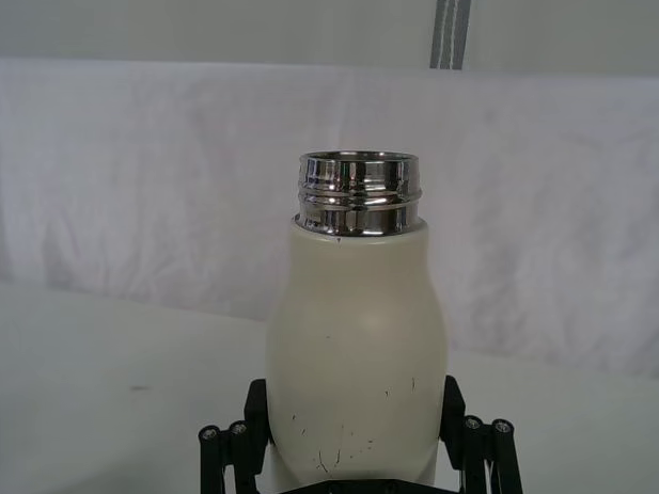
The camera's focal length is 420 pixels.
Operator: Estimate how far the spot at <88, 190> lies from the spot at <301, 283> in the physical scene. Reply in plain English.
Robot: Close to 58.6 centimetres.
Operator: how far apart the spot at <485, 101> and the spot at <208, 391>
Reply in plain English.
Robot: Looks like 41.7 centimetres.
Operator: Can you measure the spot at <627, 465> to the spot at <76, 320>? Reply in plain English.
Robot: Roughly 58.1 centimetres in a straight line.
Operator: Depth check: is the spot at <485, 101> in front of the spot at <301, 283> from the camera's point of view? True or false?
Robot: false
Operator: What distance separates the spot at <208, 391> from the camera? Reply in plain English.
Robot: Maybe 39.0 centimetres.
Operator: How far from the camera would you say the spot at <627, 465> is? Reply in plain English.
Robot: Close to 31.7 centimetres.
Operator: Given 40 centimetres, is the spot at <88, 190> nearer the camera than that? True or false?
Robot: false
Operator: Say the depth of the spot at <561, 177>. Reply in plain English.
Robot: 46.5 centimetres from the camera.
